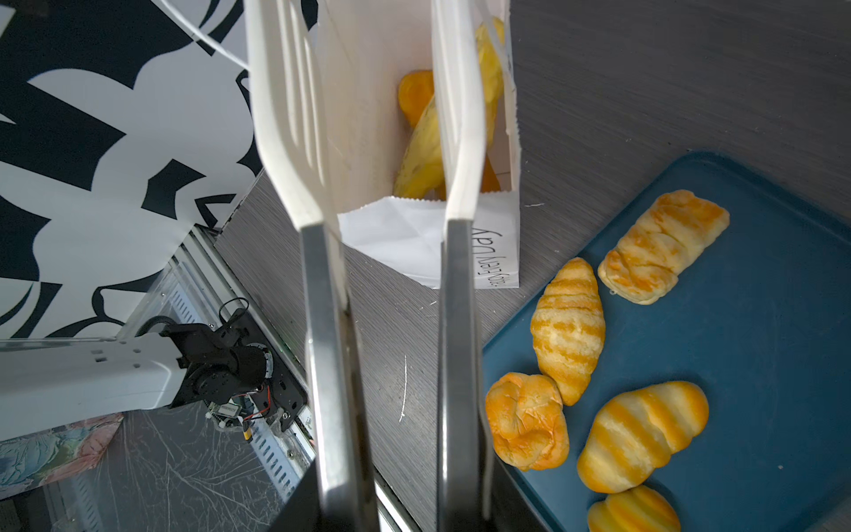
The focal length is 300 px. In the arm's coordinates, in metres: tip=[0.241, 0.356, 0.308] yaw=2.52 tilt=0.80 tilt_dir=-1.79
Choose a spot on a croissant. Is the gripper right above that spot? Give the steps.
Croissant: pixel (568, 327)
Going straight down, the gripper lands at: (493, 373)
Error right in the picture: about 0.080 m
Error up in the picture: about 0.045 m
Picture right, in the arm's axes = (cos(yaw), sin(yaw)) = (cos(2.52), sin(2.52)) = (-0.813, 0.582)
Picture up, in the arm's axes = (-sin(yaw), cos(yaw)) = (-0.582, -0.813)
Move = error right * picture right + error up * picture up = 0.080 * (-0.813, 0.582) + 0.045 * (-0.582, -0.813) = (-0.091, 0.010) m
New position = tip + move = (0.241, 0.356) + (-0.091, 0.010) = (0.150, 0.366) m
Distance to move = sqrt((-0.091)^2 + 0.010^2) = 0.092 m
Lined up (within 0.02 m)? 0.092 >= 0.02, so no
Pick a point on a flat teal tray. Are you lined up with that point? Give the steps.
Flat teal tray: pixel (759, 345)
Going straight down, the gripper lands at: (493, 373)
Error right in the picture: about 0.241 m
Error up in the picture: about 0.029 m
Picture right, in the arm's axes = (cos(yaw), sin(yaw)) = (cos(2.52), sin(2.52)) = (-0.813, 0.582)
Picture up, in the arm's axes = (-sin(yaw), cos(yaw)) = (-0.582, -0.813)
Move = error right * picture right + error up * picture up = 0.241 * (-0.813, 0.582) + 0.029 * (-0.582, -0.813) = (-0.213, 0.117) m
New position = tip + move = (0.241, 0.356) + (-0.213, 0.117) = (0.028, 0.473) m
Distance to move = sqrt((-0.213)^2 + 0.117^2) = 0.243 m
Lined up (within 0.02 m)? 0.243 >= 0.02, so no
